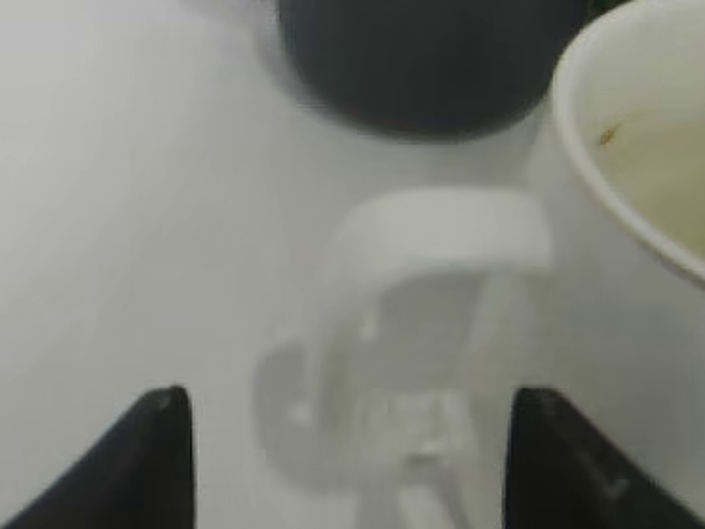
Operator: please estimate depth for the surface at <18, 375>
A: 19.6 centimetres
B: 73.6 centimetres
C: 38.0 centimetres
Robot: A
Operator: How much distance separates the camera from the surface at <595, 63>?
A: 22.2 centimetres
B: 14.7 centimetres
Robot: B
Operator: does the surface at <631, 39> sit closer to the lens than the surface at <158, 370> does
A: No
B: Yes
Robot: B
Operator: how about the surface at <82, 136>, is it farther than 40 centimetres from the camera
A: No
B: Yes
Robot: A
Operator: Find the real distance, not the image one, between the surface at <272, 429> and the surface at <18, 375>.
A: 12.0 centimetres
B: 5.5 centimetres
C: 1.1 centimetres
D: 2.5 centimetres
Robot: B
